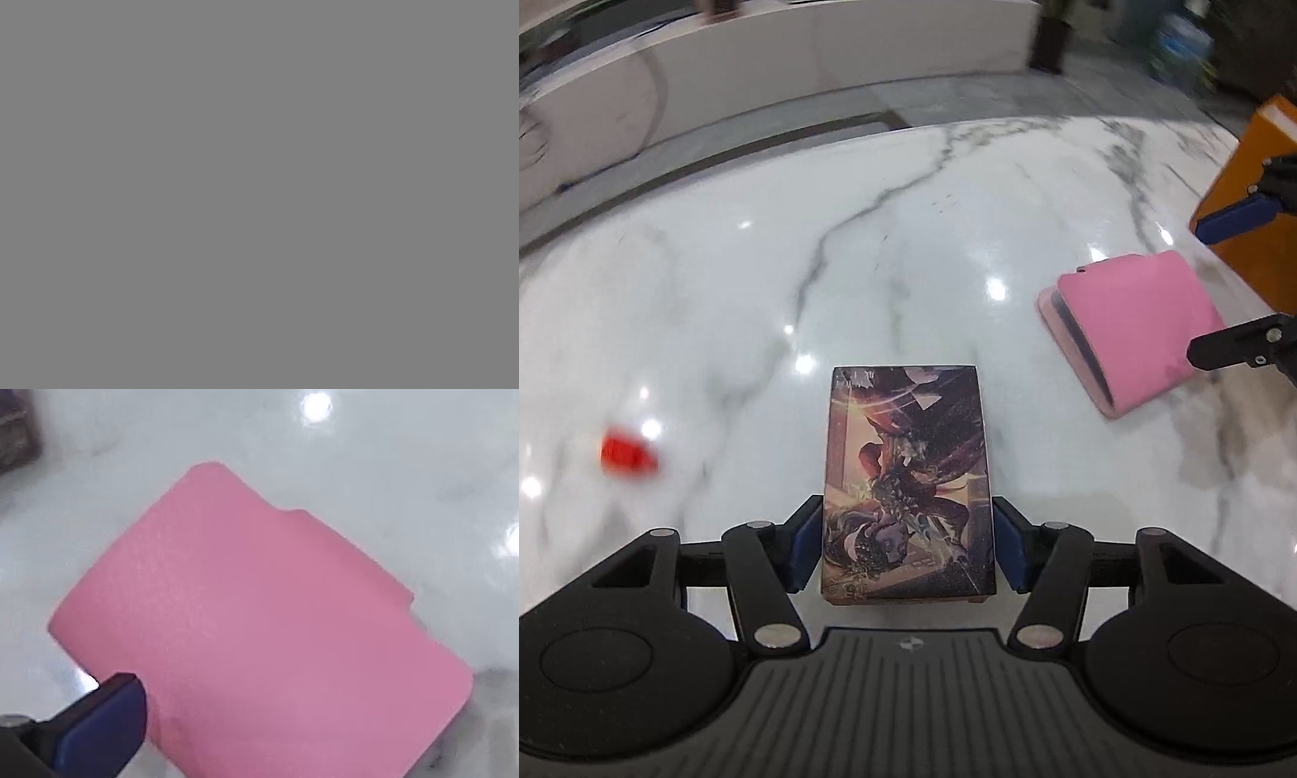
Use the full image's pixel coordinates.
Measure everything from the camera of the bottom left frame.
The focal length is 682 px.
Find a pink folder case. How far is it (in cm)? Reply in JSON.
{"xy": [264, 667], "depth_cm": 17.1}
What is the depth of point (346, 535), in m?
0.214
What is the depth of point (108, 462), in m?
0.221
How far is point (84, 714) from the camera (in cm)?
10.5
